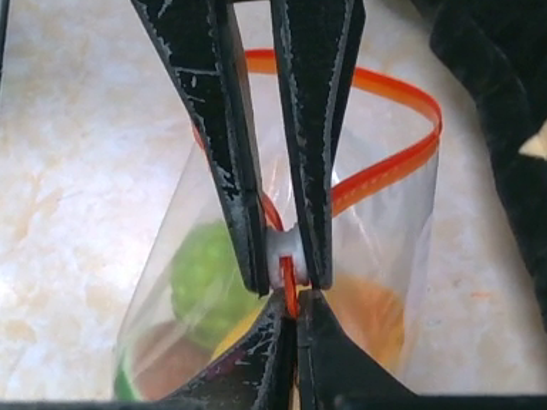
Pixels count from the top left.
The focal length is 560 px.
- pixel (506, 44) depth value: 40.5cm
- distance from camera to pixel (322, 174): 11.4cm
- closer: pixel (10, 91) or pixel (539, 4): pixel (539, 4)
